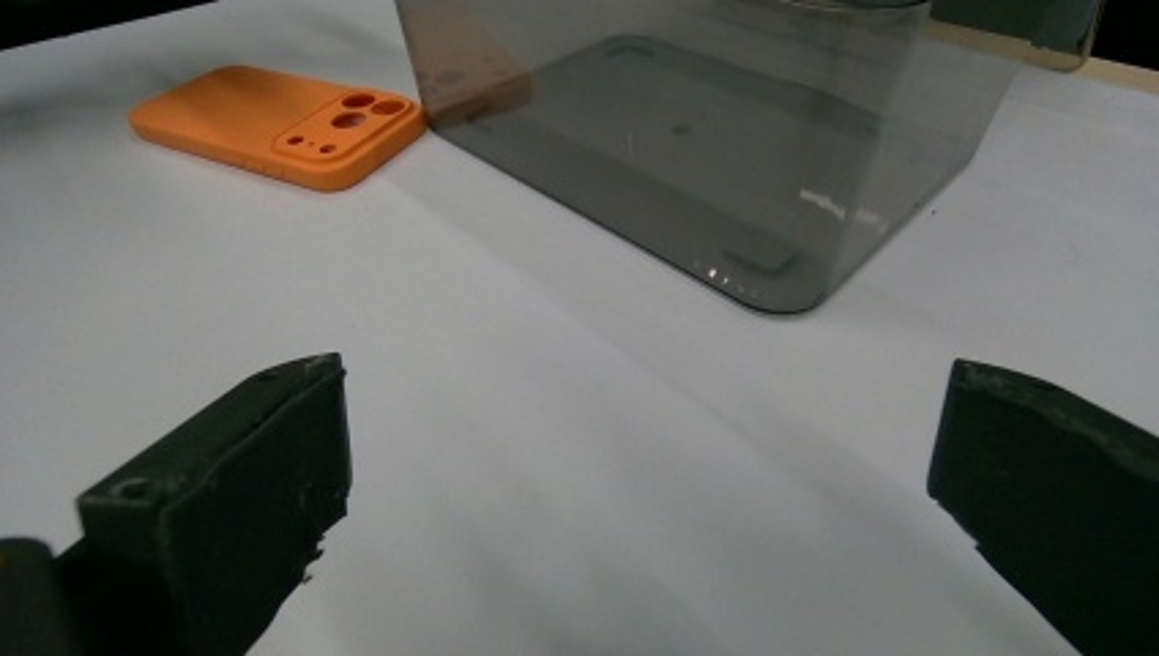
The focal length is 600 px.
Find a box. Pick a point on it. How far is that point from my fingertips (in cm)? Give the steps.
Where the fingertips would meet: pixel (625, 373), depth ≈ 11.2 cm
Box: pixel (712, 129), depth ≈ 17.3 cm
Ahead = object depth − fingertip depth = 17.3 − 11.2 = 6.1 cm
Right of the fingertips ≈ 3.0 cm
Down from the fingertips ≈ -6.7 cm
Straight-line distance = √(ahead² + right² + down²) = √(6.1² + 3.0² + (-6.7)²) = 9.5 cm
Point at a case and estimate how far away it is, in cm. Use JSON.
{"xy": [282, 121], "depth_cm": 29.4}
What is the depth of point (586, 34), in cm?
18.6
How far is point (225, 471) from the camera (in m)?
0.062
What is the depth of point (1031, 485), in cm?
7.0
